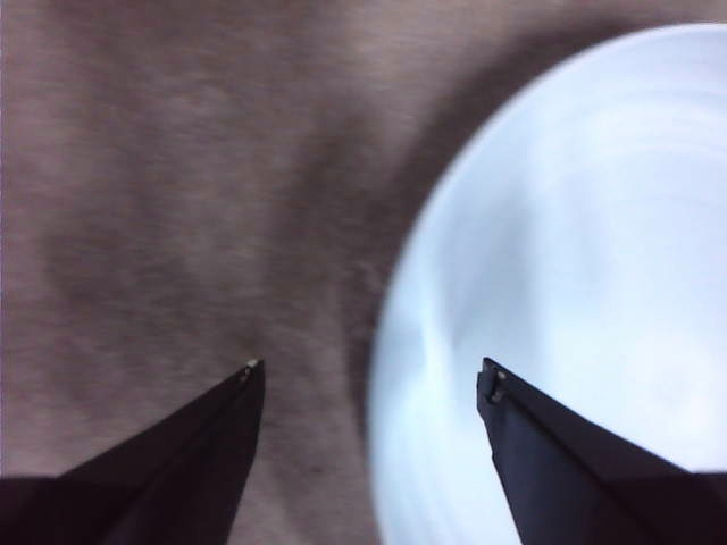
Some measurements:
[request] Is it the case that point (x=17, y=355) is closer to the camera than the plate at (x=568, y=285)?
[reply] yes
[request] Let me know the depth of point (x=385, y=358). I need it in cm.
[reply] around 15.2 cm
[request] What depth would a depth sensor at the camera report for point (x=220, y=269) in cm?
[reply] around 15.0 cm
